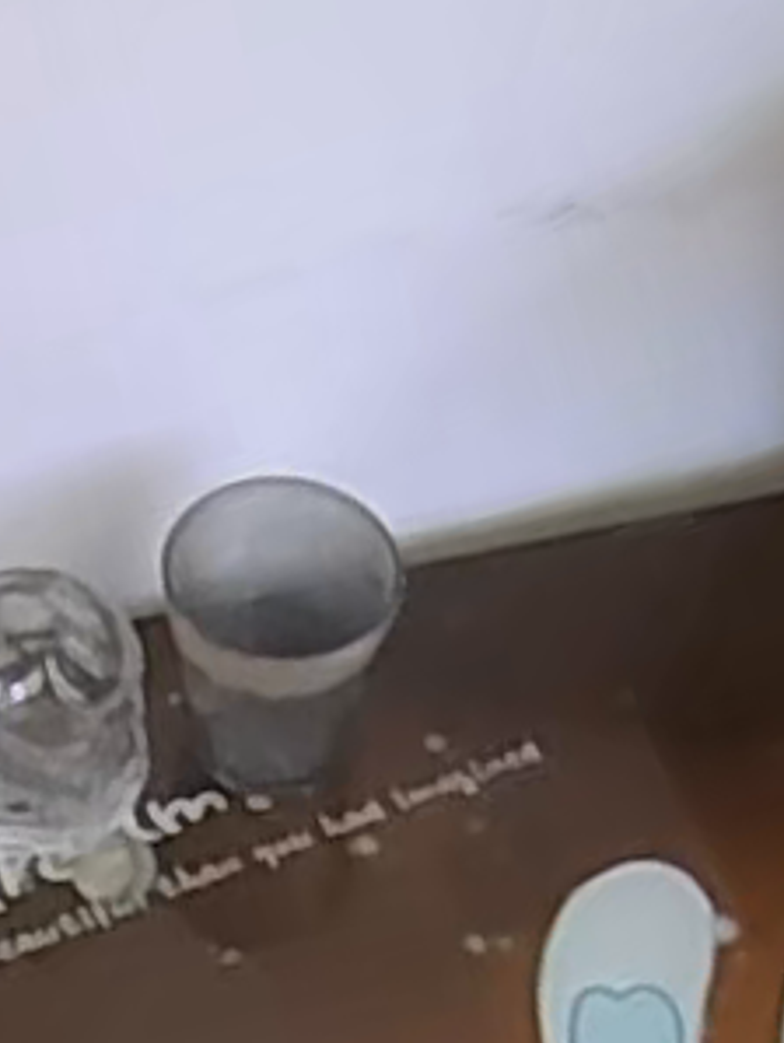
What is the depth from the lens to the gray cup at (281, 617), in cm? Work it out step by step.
Edge pixels: (275, 476), (275, 794)
True size across the view ≈ 10.9 cm
Apparent size = 794 - 476 = 318 px
Focal length ≈ 2030 px
Distance = focal length · true size / apparent size = 2030 · 10.9 / 318 = 69.6 cm
